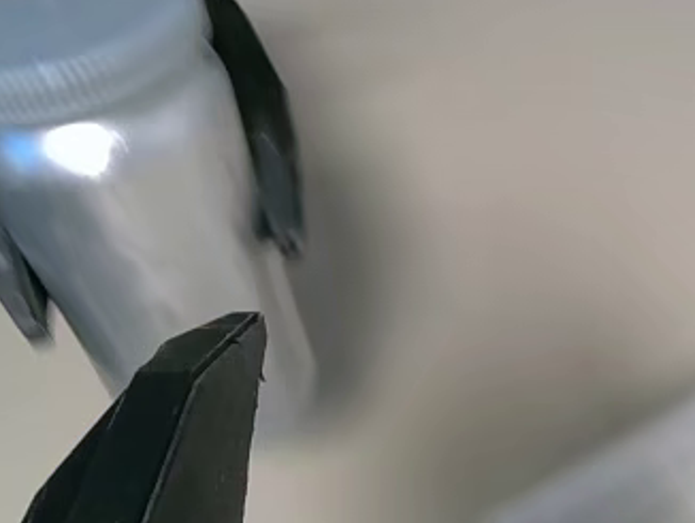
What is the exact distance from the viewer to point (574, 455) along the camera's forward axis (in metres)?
0.28

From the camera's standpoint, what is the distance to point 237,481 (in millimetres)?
110

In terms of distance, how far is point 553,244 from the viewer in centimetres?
34.8

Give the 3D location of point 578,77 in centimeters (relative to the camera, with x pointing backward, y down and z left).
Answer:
(-42.7, -9.5, -12.0)

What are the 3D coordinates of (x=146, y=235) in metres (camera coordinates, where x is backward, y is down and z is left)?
(-0.175, -0.005, 0.040)

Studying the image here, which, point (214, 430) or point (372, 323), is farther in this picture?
point (372, 323)

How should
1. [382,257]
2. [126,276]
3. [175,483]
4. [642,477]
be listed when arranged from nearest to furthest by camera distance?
1. [175,483]
2. [126,276]
3. [642,477]
4. [382,257]

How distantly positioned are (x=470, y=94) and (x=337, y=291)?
144mm

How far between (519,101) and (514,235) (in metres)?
0.10

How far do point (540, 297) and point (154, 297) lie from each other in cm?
18.6

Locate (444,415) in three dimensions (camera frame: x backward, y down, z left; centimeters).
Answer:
(-29.9, 5.5, -3.5)

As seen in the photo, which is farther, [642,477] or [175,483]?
[642,477]

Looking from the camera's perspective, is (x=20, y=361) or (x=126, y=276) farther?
(x=20, y=361)

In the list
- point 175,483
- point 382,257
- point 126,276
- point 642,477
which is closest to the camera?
point 175,483

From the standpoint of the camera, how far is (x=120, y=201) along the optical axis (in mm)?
168

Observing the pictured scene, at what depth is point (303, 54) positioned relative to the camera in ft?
1.59

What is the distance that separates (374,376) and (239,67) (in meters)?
0.15

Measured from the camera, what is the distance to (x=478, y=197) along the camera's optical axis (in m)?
0.38

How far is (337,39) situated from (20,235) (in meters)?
0.34

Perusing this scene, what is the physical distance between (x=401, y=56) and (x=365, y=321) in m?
0.19

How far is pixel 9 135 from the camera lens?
157 millimetres

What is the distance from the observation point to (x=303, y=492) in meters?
0.29

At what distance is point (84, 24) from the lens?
0.15 meters
